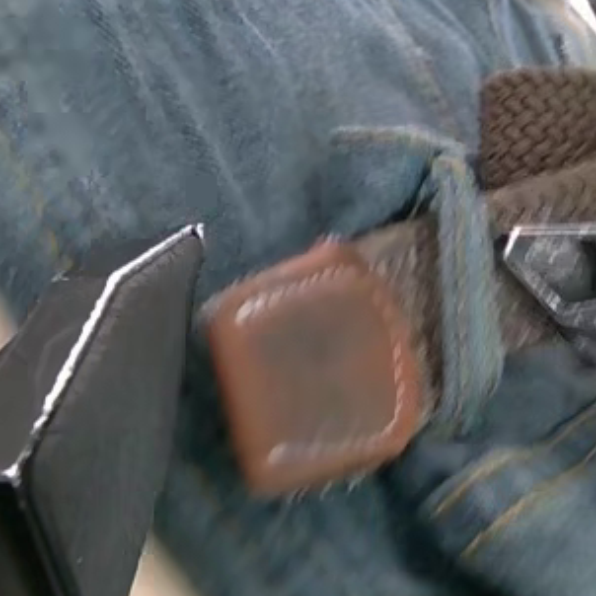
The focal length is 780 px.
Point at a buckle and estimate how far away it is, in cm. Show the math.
Location: (316, 366)
Opposite edges: (287, 261), (344, 477)
Apparent size = sqrt((344 - 287)^2 + (477 - 261)^2) = 223 px
True size ≈ 3.2 cm
Depth = focal length * true size / apparent size = 780 * 3.2 / 223 = 11.2 cm
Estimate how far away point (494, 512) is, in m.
0.126
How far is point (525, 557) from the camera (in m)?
0.126
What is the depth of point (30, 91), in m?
0.098
